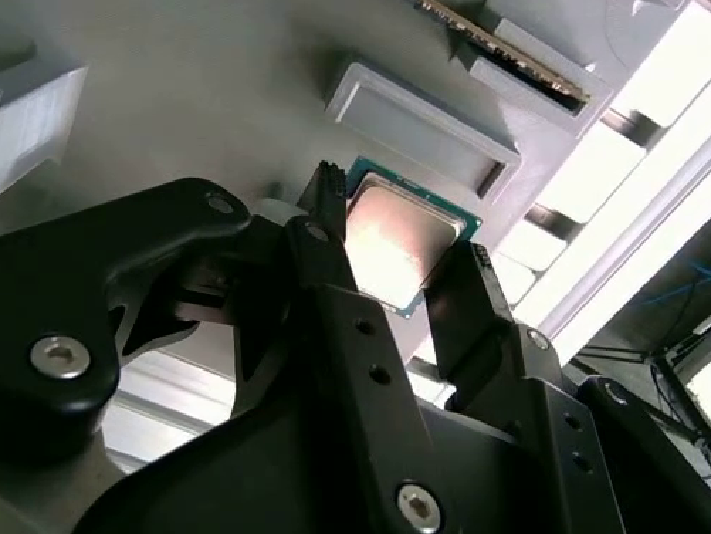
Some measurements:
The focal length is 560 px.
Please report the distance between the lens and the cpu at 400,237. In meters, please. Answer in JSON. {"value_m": 0.151}
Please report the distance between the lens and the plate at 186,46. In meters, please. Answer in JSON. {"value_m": 0.161}
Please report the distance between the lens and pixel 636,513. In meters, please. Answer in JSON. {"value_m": 0.094}
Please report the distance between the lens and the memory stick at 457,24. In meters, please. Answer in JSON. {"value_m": 0.136}
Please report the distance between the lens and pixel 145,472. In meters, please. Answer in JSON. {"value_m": 0.062}
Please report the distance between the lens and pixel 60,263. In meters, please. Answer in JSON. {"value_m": 0.077}
